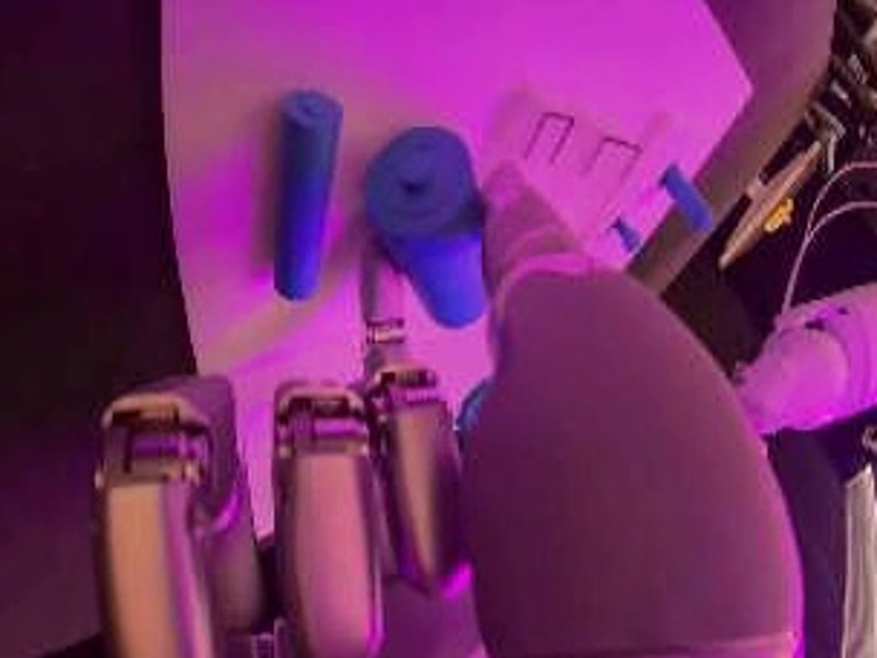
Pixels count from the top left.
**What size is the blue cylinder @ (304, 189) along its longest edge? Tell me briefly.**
Around 4.8 cm long.

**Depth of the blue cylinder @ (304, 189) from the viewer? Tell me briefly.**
8.5 cm from the camera.

